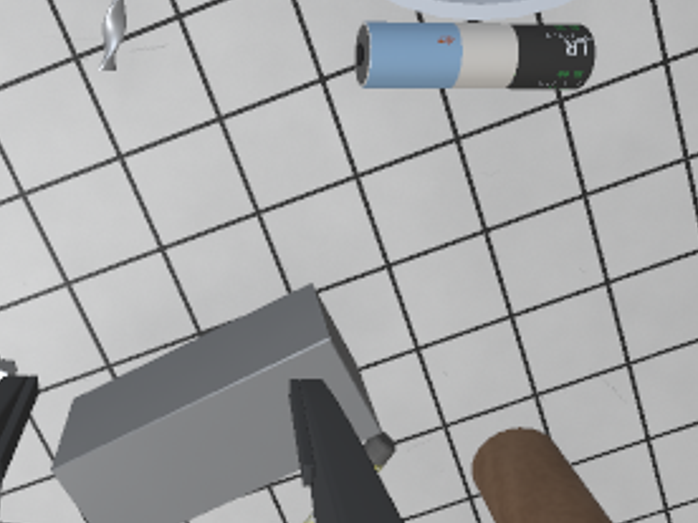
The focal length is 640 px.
Is the surface at (638, 304) more in the foreground than the block at (203, 420)?
1) No
2) Yes
1)
I want to know how far the battery at (474, 56) is from the camera.
1) 345 mm
2) 199 mm
2)
From where this photo was taken, how far away is the surface at (135, 367)?
1) 114 mm
2) 246 mm
2)
The surface at (689, 521) or the surface at (337, 317): which one is nearer the camera?
1) the surface at (337, 317)
2) the surface at (689, 521)
1)
